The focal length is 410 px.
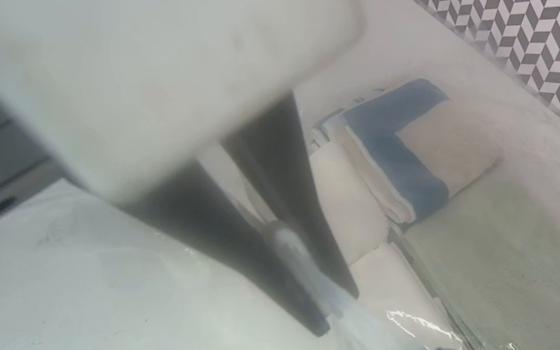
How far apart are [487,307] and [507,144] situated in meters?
0.23

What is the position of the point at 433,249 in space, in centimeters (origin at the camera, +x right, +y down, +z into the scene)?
(16.5, 7.5, 42.2)

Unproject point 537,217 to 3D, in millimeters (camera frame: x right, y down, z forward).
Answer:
(314, 51, 450)

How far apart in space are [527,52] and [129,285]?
569 millimetres

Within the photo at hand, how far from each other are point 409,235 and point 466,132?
188 mm

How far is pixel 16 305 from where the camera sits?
42.9cm

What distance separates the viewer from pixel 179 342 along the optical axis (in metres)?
0.40

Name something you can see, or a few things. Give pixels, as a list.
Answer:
- blue band [390, 157]

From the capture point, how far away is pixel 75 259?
44.8cm

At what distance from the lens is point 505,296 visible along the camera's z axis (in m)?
0.39

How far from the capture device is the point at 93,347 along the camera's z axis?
0.41m

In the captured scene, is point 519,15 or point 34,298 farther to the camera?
point 519,15

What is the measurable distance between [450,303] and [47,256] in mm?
377

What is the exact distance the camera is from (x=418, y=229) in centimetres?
43.3

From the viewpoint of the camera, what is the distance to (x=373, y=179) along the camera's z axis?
18.29 inches

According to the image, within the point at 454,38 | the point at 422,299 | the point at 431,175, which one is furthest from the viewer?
the point at 454,38

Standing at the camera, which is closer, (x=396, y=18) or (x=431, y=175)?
(x=431, y=175)

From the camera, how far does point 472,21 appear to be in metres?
0.60
